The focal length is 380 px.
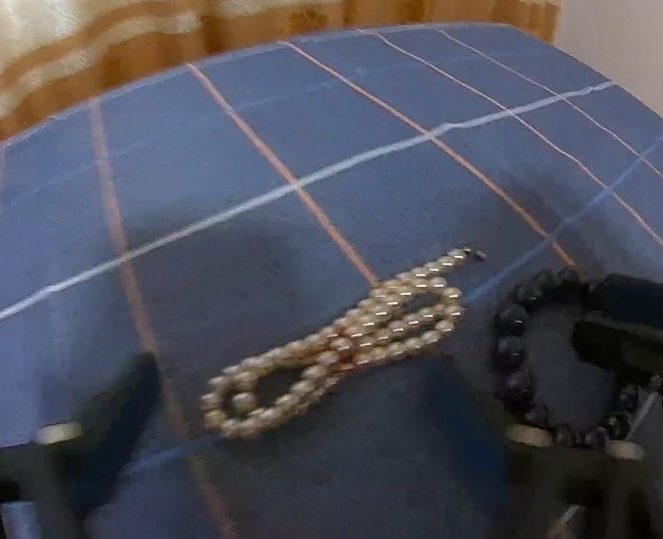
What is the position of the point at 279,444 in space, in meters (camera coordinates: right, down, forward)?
(-0.015, 0.056, 0.111)

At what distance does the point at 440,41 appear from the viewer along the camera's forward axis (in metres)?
0.334

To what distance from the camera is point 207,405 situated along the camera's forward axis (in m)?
0.117

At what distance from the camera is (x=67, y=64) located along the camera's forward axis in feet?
1.363

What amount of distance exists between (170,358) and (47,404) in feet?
0.186

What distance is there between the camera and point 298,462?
0.107 metres

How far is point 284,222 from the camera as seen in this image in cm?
16.9

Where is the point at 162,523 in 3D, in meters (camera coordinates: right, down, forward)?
(-0.050, 0.081, 0.090)

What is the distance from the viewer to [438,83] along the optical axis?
265 mm

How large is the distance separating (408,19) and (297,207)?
35.62 inches

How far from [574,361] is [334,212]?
12.5cm

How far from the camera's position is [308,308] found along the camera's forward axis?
0.468 feet

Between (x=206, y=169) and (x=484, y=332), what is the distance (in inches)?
6.25

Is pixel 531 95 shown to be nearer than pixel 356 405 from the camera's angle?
No

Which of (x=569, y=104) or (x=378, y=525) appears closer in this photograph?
(x=378, y=525)

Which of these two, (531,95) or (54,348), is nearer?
(54,348)

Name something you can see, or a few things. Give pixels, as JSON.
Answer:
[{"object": "coiled pearl necklace", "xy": [337, 353]}]

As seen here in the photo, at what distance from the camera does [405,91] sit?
25.1 cm
